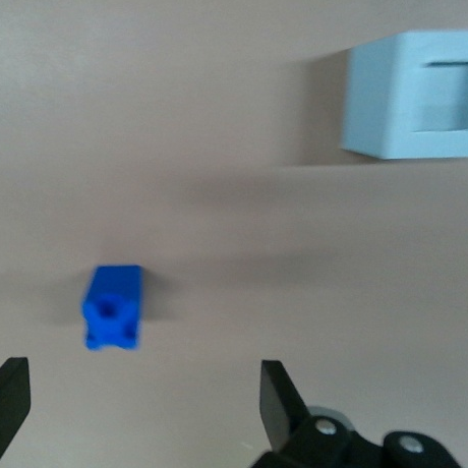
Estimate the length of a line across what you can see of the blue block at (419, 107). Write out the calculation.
Real size ≈ 8.9 cm
Endpoints: (419, 32), (419, 157)
Size in the image = 157 − 32 = 125 px
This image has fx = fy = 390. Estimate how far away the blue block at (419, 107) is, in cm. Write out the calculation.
Distance = focal length × real size ÷ size in the image = 390 × 8.9 ÷ 125 = 27.8 cm
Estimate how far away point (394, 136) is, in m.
0.295
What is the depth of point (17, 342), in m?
0.423
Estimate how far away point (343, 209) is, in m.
0.393
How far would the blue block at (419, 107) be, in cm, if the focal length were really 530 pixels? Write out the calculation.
Distance = focal length × real size ÷ size in the image = 530 × 8.9 ÷ 125 = 37.7 cm
